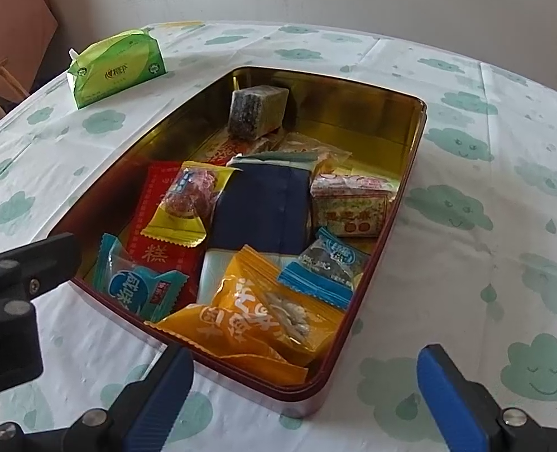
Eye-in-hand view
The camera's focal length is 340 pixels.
1. Find the depth of the spot at (471,27). Measure in inches. No need to be exact.
~34 in
2. Estimate the distance that separates the blue-and-white wrapper near (137,283) and the orange bag near (254,319). Measure in inches. No need to be exact.
~3 in
3. How far are the spot at (182,284) and the spot at (62,409) from each other? Measure in inches. No need to be exact.
~4 in
4. Depth of the blue-and-white wrapper near (137,283) from the viewer? Measure in inches. No need to be exact.
~6 in
5. Judge whether the spot at (273,90) lies more than 16 in away from the camera.
nope
